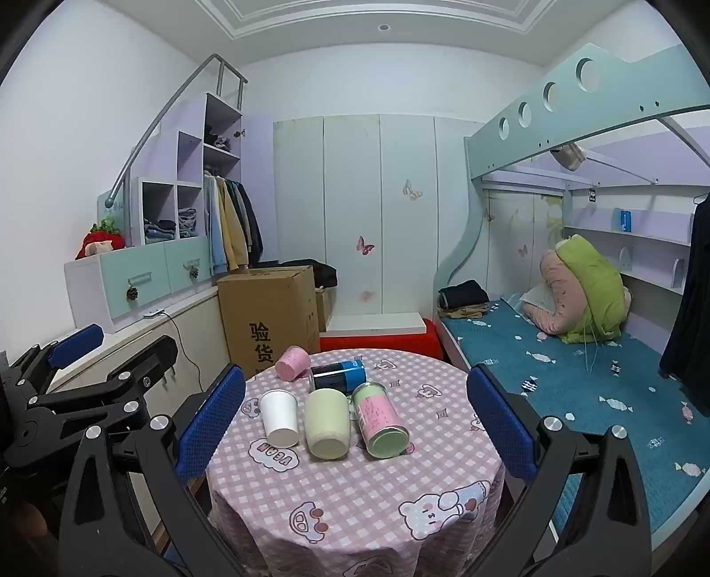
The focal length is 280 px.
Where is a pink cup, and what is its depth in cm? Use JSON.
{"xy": [291, 363], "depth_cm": 60.8}
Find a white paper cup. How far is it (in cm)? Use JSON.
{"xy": [279, 417], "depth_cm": 40.3}
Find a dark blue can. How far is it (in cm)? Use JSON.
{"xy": [339, 374], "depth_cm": 53.7}
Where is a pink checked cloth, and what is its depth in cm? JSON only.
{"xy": [355, 488], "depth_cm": 31.3}
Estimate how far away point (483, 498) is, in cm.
26.3
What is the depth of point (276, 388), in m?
0.587
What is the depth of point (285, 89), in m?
1.659
